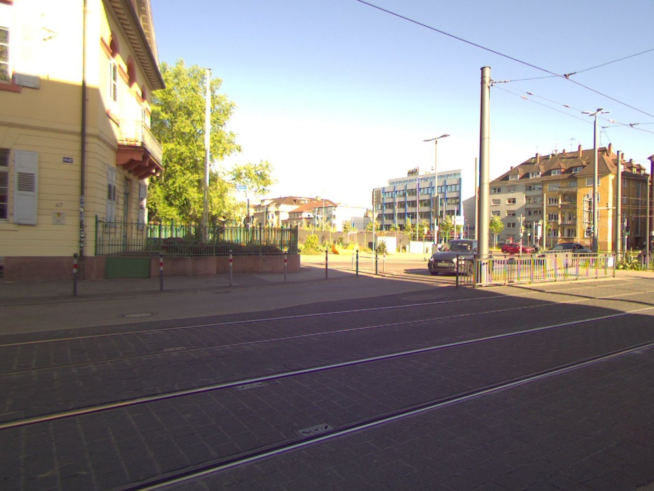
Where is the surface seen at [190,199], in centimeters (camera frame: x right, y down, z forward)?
(-1661, -546, 5615)

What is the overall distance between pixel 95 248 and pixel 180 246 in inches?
104

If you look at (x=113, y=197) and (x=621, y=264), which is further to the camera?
(x=621, y=264)

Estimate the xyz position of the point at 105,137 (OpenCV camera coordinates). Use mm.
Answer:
(-7344, -3445, 15425)

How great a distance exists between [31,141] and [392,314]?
11.8 meters

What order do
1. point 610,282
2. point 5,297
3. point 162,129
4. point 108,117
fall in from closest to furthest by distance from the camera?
point 5,297, point 610,282, point 108,117, point 162,129

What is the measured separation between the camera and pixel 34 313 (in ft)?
28.3

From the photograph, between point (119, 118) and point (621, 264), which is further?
point (621, 264)

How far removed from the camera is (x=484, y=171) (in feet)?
44.4

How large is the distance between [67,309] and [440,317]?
22.9ft

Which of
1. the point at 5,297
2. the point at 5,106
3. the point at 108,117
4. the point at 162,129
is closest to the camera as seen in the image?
the point at 5,297

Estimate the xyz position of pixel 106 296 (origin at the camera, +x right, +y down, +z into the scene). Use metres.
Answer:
(-5.19, 1.16, 10.99)

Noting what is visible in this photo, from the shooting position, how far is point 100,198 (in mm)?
15272

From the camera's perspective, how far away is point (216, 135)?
51.8 meters

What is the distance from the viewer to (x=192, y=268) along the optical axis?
1586cm

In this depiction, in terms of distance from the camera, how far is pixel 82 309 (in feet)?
28.8

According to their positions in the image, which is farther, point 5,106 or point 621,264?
point 621,264

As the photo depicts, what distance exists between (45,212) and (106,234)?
1.72 metres

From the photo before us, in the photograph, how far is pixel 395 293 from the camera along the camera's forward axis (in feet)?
35.2

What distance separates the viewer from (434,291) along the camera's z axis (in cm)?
1110

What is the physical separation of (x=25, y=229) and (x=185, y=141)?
40.3 m

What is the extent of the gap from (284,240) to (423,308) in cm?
1067

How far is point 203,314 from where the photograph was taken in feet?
26.3
